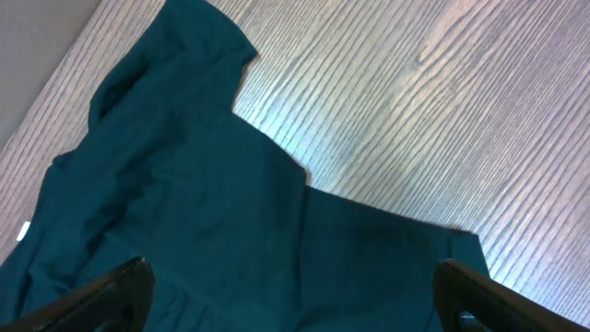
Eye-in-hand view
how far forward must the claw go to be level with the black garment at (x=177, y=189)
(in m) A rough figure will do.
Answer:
0.25 metres
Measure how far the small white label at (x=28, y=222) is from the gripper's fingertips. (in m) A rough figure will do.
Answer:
0.45 metres
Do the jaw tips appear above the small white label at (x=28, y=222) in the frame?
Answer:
no
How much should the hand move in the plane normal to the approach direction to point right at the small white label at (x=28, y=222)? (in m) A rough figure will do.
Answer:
left 0.34 metres, down 0.15 metres
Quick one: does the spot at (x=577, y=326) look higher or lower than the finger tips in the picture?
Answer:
lower
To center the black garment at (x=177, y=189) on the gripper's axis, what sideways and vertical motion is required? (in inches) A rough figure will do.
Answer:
left 6 inches, down 4 inches
